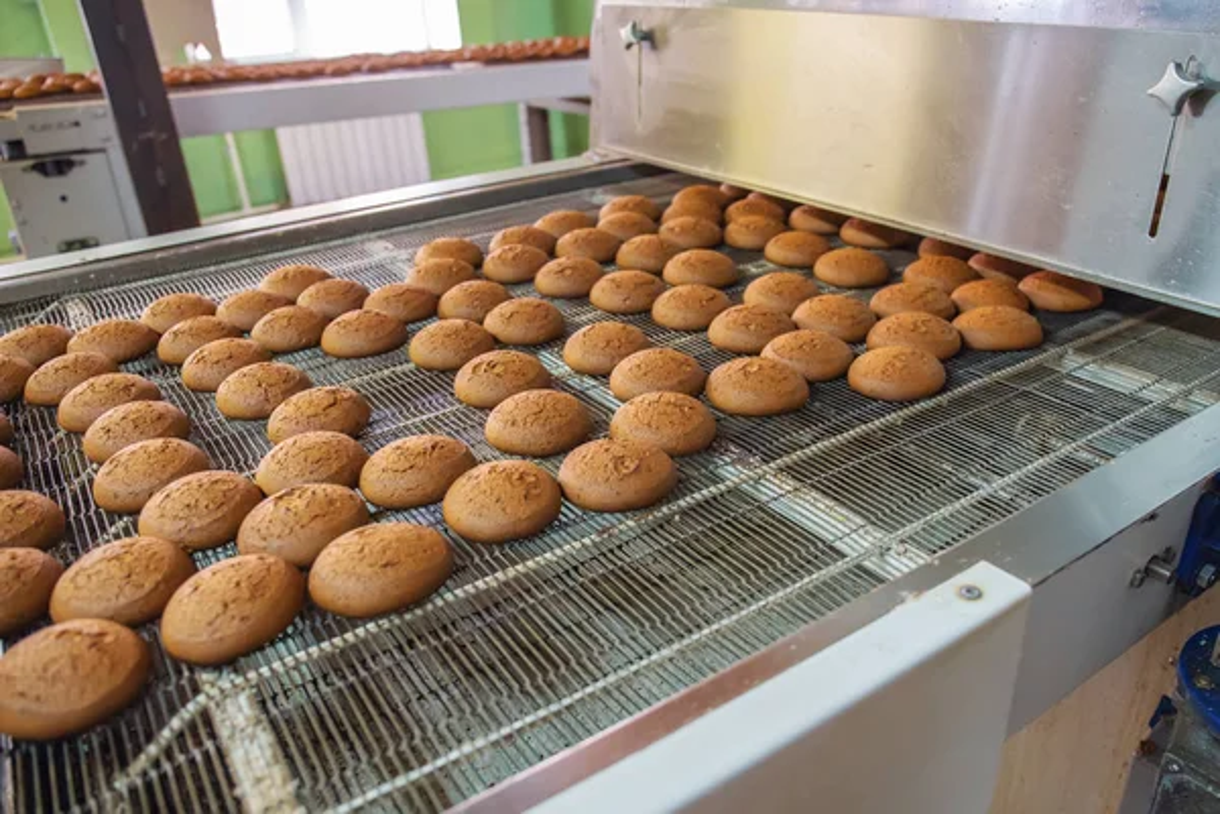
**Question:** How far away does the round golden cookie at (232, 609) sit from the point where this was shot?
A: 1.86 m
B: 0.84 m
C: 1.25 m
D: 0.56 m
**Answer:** D

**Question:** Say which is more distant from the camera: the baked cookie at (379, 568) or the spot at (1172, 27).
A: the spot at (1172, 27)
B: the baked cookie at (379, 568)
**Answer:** A

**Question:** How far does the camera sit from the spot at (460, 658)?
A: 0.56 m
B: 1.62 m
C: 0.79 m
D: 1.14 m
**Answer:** A

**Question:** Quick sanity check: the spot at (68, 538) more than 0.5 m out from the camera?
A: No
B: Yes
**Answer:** B

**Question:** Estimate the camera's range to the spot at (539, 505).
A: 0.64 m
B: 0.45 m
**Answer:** A

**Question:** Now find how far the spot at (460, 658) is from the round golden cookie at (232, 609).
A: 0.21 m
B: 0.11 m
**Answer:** B

